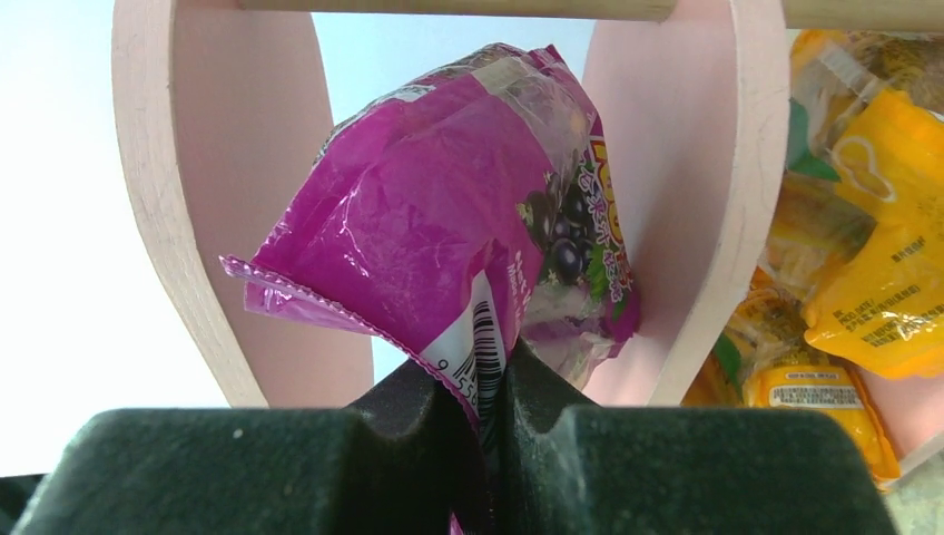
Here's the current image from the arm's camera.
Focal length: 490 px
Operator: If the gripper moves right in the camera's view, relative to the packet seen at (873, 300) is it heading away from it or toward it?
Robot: Toward it.
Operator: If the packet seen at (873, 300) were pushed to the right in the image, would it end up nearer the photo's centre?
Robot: No.
